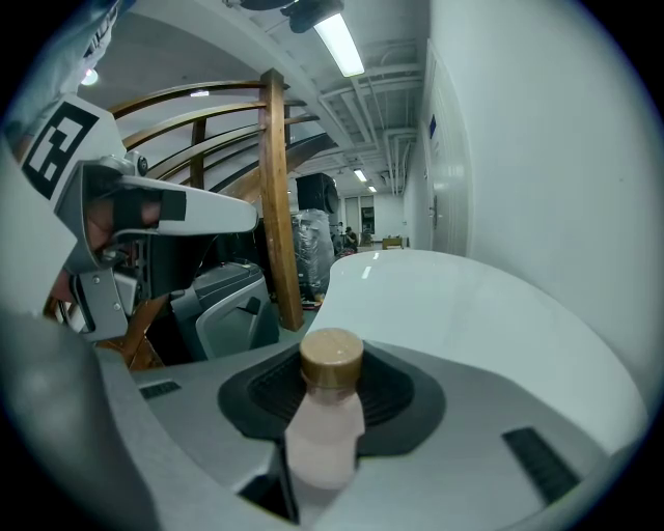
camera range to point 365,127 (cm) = 152.0
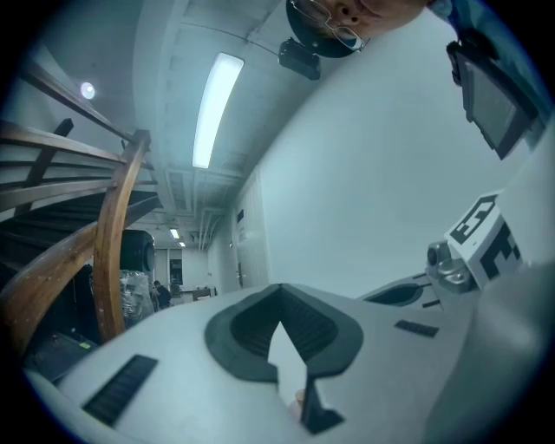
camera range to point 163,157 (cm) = 102.5
